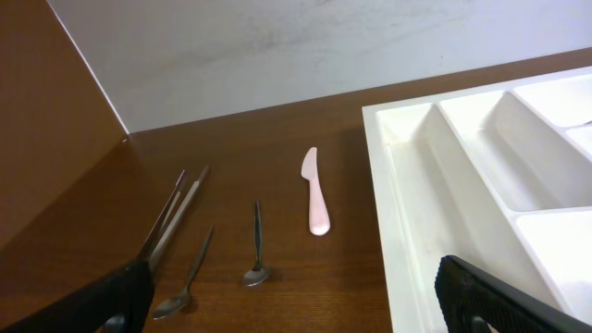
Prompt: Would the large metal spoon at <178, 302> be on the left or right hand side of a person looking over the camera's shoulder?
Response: Left.

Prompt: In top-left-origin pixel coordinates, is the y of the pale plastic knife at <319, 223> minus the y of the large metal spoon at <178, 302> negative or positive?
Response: Negative.

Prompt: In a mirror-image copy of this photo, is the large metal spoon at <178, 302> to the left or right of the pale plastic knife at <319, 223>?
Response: Right.

